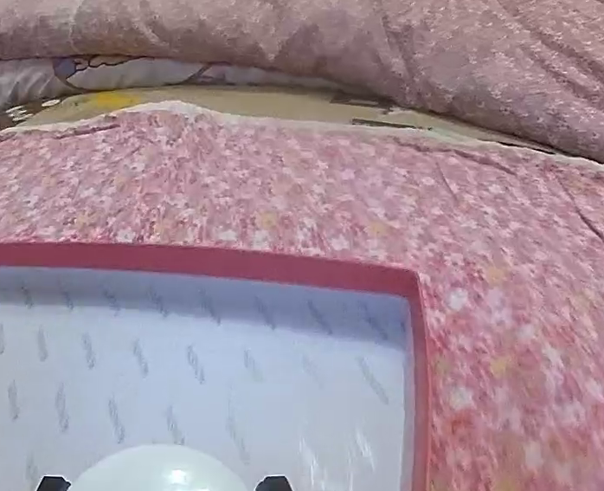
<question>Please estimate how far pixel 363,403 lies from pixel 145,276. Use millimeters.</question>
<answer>Close to 124 millimeters.</answer>
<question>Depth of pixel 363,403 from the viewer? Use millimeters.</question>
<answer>I'd say 217 millimeters.</answer>
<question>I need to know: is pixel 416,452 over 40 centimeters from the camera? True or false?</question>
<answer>False</answer>
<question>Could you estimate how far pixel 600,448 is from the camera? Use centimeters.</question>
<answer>18.5 centimeters from the camera.</answer>
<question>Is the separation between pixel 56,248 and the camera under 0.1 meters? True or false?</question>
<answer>False</answer>
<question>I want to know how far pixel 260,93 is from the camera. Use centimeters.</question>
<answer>68.6 centimeters from the camera.</answer>
